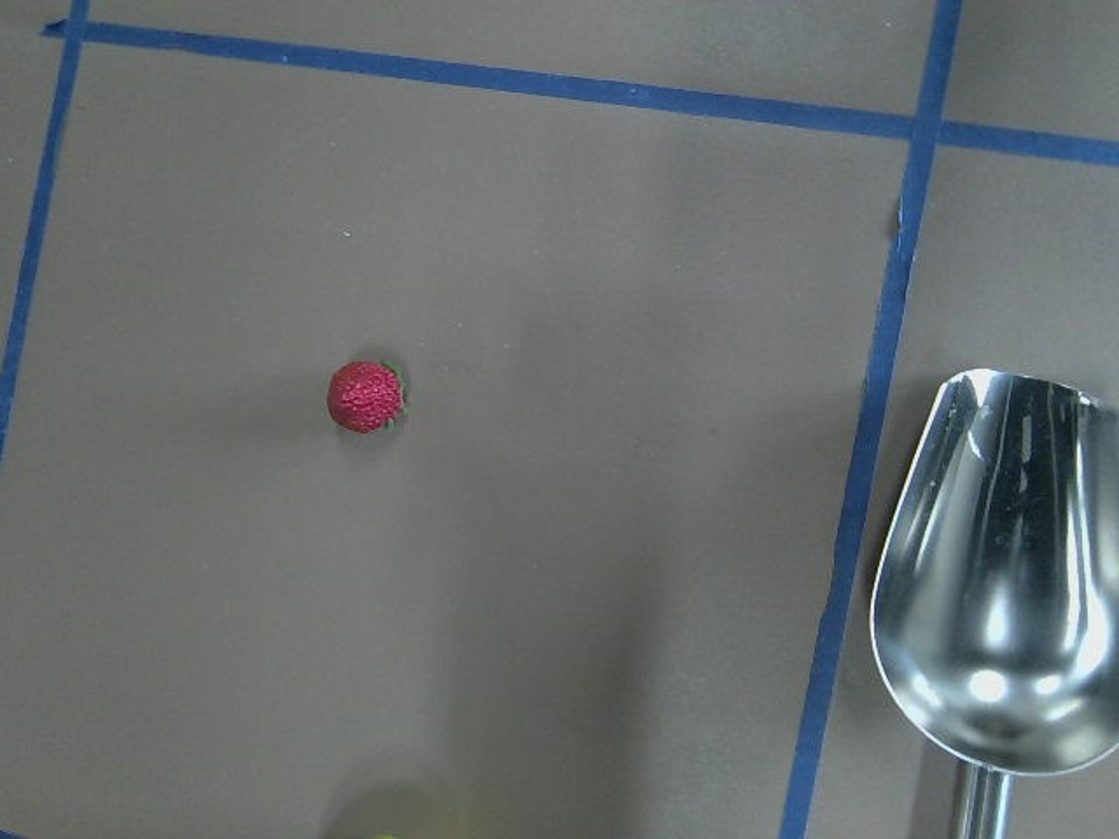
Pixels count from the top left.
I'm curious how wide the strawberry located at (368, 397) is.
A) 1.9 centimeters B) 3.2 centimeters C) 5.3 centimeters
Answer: B
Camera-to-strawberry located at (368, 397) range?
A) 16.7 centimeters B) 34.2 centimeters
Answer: B
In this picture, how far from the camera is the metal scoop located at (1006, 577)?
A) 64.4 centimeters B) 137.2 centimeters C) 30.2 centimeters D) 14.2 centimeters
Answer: C
